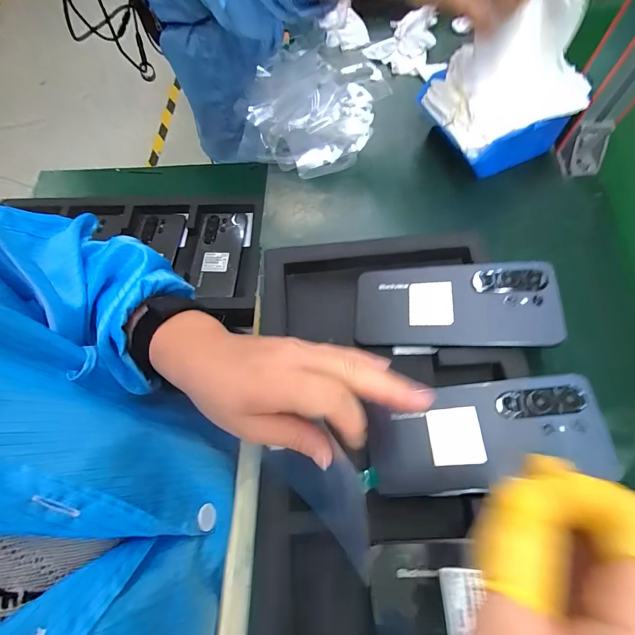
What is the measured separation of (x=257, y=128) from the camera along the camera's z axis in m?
0.47

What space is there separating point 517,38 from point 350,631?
522 millimetres

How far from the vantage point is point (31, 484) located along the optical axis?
15.6 cm

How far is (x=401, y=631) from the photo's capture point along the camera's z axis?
231 mm

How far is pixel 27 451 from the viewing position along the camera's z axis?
167mm

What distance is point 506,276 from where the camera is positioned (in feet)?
1.00

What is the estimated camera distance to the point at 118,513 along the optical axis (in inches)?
7.29

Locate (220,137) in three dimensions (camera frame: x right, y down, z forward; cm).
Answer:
(-25.0, -46.1, 88.9)

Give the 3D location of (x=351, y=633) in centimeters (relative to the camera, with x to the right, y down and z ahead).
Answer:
(2.3, 21.8, 24.0)

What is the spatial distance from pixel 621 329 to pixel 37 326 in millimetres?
801

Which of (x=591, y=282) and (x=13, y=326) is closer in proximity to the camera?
(x=13, y=326)

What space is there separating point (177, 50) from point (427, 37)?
544mm

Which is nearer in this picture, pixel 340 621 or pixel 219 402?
pixel 219 402

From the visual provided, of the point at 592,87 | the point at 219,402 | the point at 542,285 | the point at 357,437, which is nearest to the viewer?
the point at 357,437

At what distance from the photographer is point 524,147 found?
0.38m

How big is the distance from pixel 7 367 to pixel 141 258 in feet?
0.35

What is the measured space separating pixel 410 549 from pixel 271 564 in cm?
10.8

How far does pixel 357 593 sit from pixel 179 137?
1.88 m

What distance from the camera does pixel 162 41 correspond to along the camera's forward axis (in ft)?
2.40

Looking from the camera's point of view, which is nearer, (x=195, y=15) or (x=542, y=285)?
(x=542, y=285)

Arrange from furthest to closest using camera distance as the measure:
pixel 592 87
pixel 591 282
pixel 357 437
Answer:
pixel 591 282 → pixel 592 87 → pixel 357 437

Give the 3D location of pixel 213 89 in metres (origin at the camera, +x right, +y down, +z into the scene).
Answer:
(-0.234, -0.513, 0.778)

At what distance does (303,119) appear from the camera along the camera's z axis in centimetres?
45.4
